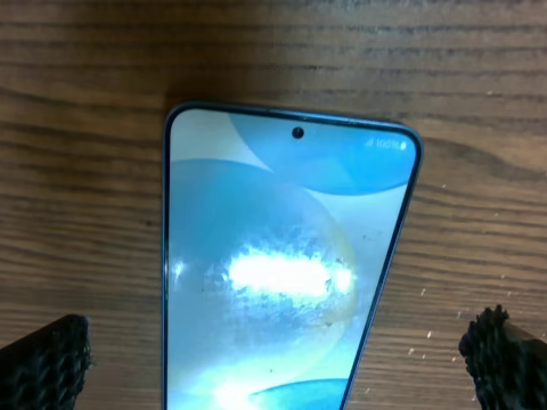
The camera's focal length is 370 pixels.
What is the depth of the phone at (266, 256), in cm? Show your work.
Actual span ~ 7.6 cm
Edges: (163, 256), (391, 256)
Span in the image = 391 - 163 = 228 px
Depth = focal length * actual span / span in the image = 370 * 7.6 / 228 = 12.3 cm
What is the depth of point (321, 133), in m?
0.107
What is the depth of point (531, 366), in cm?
7.4
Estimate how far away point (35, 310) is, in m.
0.138
